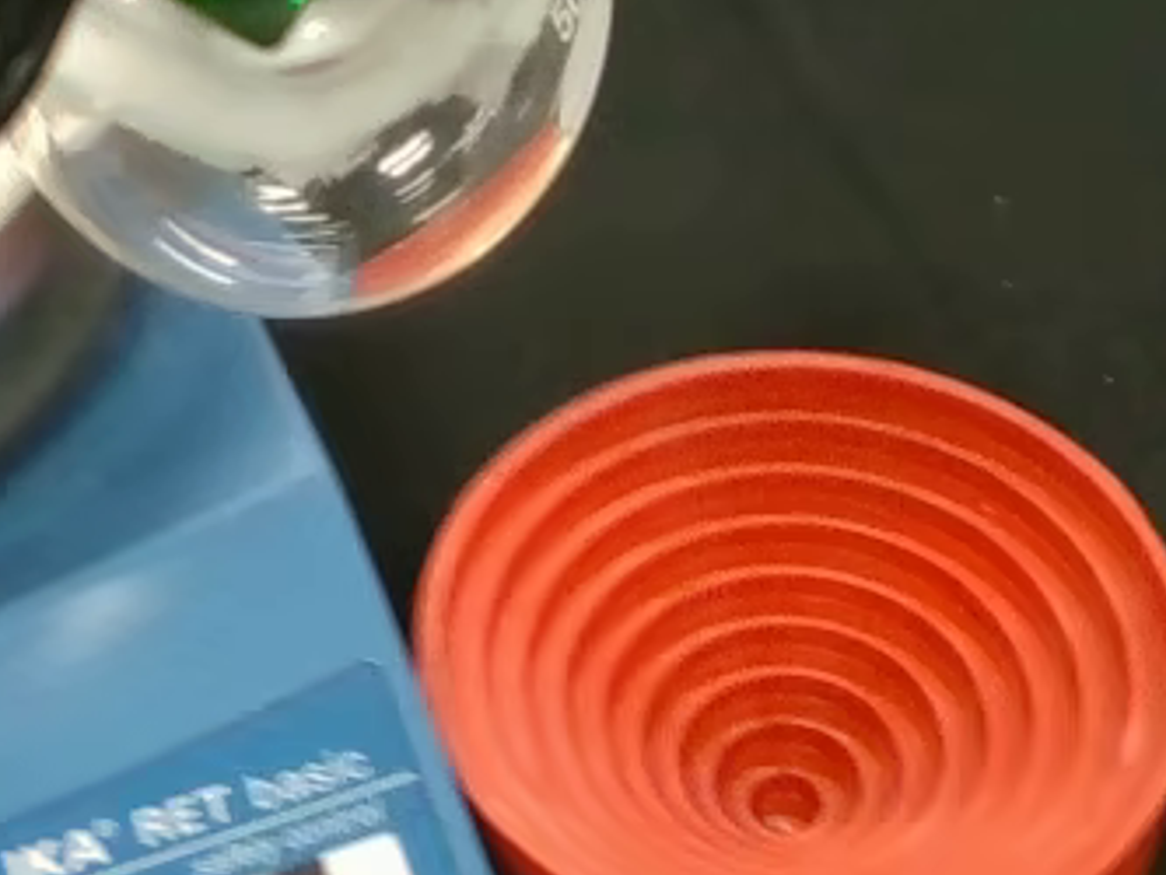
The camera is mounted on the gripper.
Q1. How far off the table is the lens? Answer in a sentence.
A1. The camera is 25.6 centimeters above the table.

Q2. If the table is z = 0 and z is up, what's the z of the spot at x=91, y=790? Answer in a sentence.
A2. The spot at x=91, y=790 is 5.5 centimeters above the table.

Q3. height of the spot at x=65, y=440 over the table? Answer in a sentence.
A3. The spot at x=65, y=440 is 5.9 centimeters above the table.

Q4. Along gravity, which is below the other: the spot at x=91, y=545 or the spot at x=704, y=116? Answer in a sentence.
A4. The one that's lower is the spot at x=704, y=116.

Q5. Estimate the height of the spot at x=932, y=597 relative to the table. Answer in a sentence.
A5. Measured up from the table, the spot at x=932, y=597 is at 3.3 centimeters.

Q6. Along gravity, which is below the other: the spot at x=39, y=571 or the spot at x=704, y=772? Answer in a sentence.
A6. The one that's lower is the spot at x=704, y=772.

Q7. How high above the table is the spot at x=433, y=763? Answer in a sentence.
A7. Measured up from the table, the spot at x=433, y=763 is at 5.3 centimeters.

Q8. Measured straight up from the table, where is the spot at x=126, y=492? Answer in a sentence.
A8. Relative to the table, the height of the spot at x=126, y=492 is 6.1 centimeters.

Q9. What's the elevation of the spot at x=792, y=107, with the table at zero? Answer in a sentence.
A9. Relative to the table, the height of the spot at x=792, y=107 is 0.0 centimeters.

